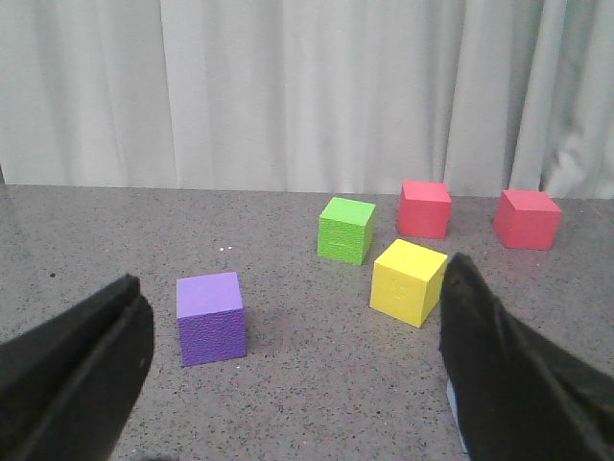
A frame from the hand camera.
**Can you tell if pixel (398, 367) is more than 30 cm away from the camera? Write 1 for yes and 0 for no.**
1

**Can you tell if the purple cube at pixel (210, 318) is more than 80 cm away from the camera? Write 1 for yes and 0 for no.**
0

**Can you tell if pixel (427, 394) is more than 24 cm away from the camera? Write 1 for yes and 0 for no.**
1

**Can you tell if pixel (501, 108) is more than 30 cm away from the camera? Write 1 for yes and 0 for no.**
1

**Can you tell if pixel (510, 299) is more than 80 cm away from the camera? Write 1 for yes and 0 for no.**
0

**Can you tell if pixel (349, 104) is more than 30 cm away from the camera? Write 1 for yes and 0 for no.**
1

